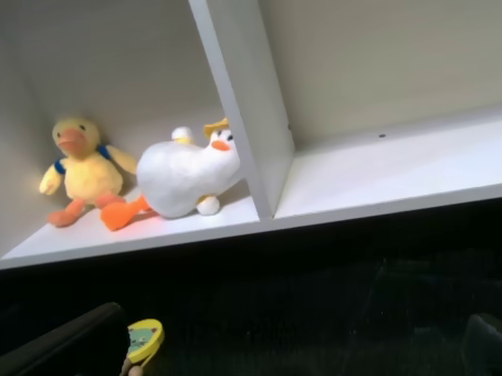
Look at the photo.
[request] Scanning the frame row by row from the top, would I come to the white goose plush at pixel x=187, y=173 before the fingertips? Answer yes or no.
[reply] Yes.
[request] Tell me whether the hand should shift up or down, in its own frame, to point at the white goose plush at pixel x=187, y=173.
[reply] down
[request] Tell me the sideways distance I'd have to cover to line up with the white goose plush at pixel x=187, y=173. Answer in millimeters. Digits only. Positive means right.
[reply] -111
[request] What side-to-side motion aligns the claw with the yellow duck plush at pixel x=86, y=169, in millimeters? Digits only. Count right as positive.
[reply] -265
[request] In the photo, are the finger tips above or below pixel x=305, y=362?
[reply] Above.
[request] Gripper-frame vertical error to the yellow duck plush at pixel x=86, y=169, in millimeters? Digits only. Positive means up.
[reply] -99
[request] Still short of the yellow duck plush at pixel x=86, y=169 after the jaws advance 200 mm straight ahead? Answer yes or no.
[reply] Yes.
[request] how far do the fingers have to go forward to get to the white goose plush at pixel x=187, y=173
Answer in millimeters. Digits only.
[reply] 238
